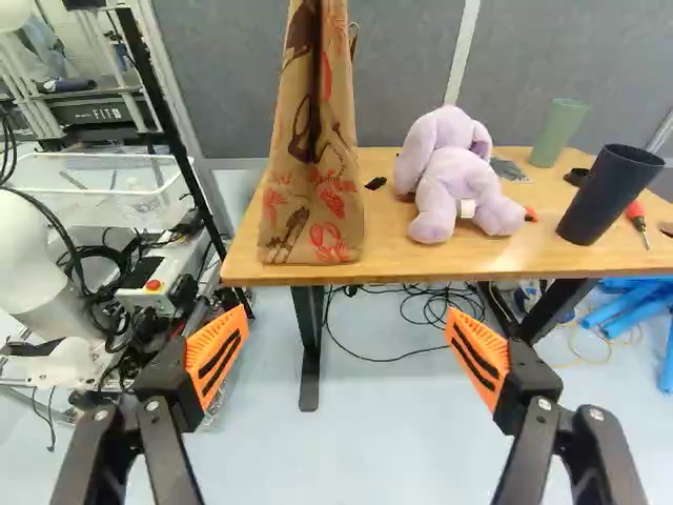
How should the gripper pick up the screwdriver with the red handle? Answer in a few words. By its handle, not the tip.
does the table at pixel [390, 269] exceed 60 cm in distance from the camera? no
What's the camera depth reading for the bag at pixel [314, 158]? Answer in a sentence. The image puts the bag at pixel [314, 158] at a depth of 32.9 cm.
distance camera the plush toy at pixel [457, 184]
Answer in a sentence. The distance from the camera to the plush toy at pixel [457, 184] is 45.1 cm.
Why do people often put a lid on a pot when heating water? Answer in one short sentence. A lid keeps the heat in, so the water boils faster.
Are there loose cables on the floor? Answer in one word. Yes
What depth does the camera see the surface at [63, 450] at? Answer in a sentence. The depth of the surface at [63, 450] is 77.8 cm.
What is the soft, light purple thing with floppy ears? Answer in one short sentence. It is a stuffed animal.
